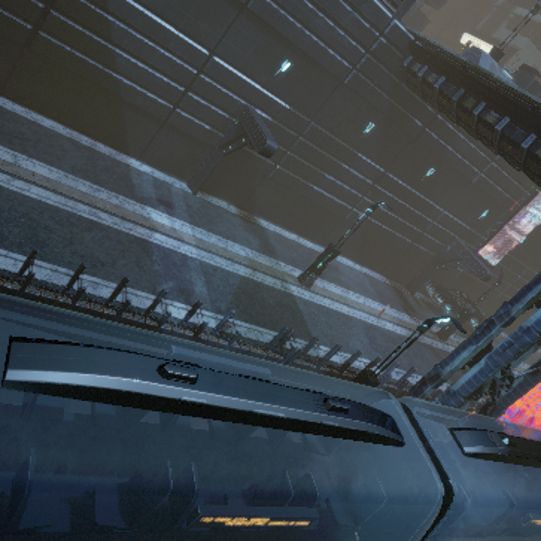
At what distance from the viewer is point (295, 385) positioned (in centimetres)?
1703

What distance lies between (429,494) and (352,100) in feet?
60.2

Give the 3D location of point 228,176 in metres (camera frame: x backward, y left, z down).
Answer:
(-23.53, 2.07, -4.82)

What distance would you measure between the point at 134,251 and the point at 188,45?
875 centimetres

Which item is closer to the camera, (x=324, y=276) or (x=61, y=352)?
(x=61, y=352)

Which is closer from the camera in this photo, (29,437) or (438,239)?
(29,437)

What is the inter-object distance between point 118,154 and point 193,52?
5.57 meters

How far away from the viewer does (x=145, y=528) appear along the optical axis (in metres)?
6.61

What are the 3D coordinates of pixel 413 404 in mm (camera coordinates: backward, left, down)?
(-16436, -4703, 4222)

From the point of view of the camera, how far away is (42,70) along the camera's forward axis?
17708 mm

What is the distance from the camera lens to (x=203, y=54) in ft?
61.4

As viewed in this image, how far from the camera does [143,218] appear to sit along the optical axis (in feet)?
59.8

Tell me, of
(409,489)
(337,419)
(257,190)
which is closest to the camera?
(337,419)

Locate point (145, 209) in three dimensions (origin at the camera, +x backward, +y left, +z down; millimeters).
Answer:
(-18813, 4930, -2520)

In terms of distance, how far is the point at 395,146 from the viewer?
82.9 ft

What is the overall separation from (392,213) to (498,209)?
8.42 m

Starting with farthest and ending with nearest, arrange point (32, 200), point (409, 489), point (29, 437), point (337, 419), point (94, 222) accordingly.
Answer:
point (94, 222) > point (32, 200) > point (409, 489) > point (337, 419) > point (29, 437)

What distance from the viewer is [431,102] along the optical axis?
20697 mm

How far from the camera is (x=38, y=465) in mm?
6429

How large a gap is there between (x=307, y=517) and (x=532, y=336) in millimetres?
10155

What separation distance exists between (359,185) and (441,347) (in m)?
11.1

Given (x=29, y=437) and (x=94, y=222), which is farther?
(x=94, y=222)

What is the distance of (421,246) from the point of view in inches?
1236
